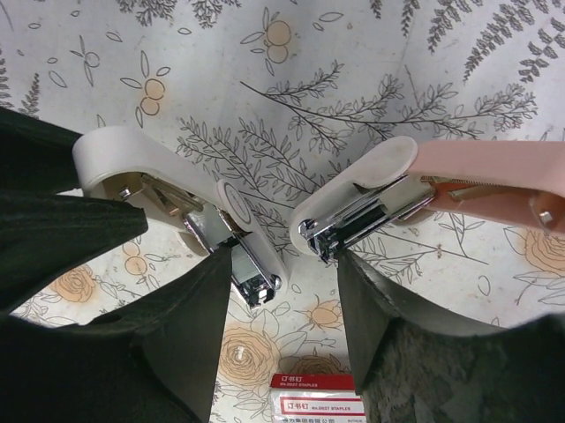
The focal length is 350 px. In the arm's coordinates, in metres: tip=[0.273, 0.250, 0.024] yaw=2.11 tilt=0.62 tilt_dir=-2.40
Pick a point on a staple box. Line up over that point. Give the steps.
Staple box: pixel (318, 401)
Spot straight below the gripper: (290, 242)
Error right in the picture ≈ 0.016 m
Error up in the picture ≈ -0.076 m
Picture right, in the arm's axes = (cos(yaw), sin(yaw)) = (cos(2.11), sin(2.11)) = (-0.513, 0.858)
Picture up, in the arm's axes = (-sin(yaw), cos(yaw)) = (-0.858, -0.513)
Move = error right × picture right + error up × picture up = 0.016 × (-0.513, 0.858) + (-0.076) × (-0.858, -0.513) = (0.057, 0.053) m
New position = tip + move = (0.273, 0.250) + (0.057, 0.053) = (0.330, 0.303) m
Distance to move = √(0.057² + 0.053²) = 0.078 m
Lined up before moving (within 0.02 m)? 0.078 ≥ 0.02, so no
